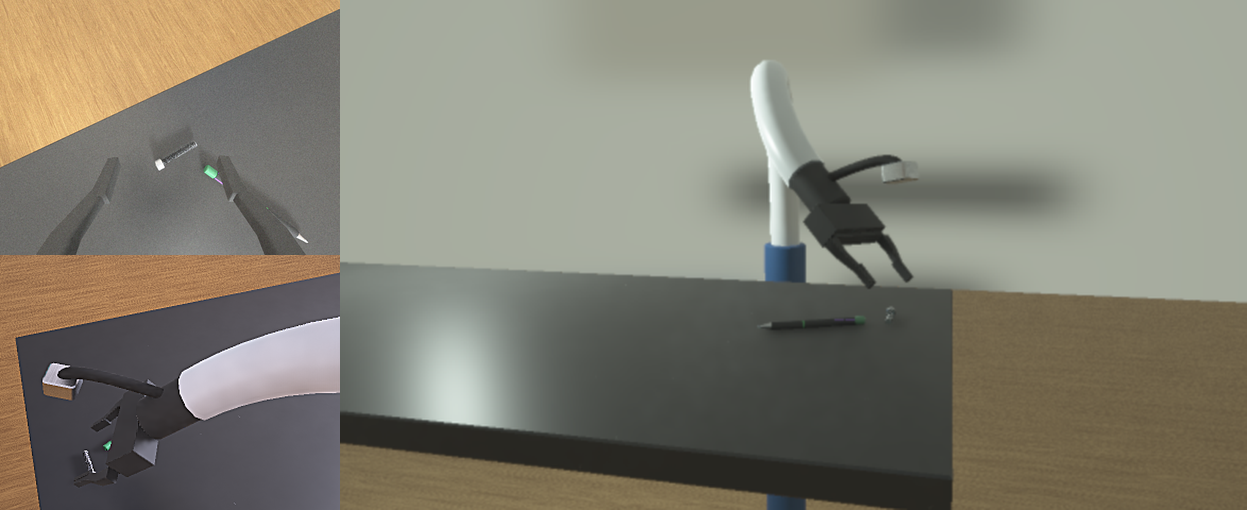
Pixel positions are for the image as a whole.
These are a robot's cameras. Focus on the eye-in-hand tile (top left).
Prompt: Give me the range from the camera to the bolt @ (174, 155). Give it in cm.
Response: 16.5

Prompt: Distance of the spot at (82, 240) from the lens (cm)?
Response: 15.2

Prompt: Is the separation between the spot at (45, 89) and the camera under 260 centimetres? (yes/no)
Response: yes

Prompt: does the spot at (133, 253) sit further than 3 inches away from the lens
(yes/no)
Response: yes

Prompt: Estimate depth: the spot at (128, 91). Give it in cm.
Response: 110.0

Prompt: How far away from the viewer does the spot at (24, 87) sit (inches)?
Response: 41.3

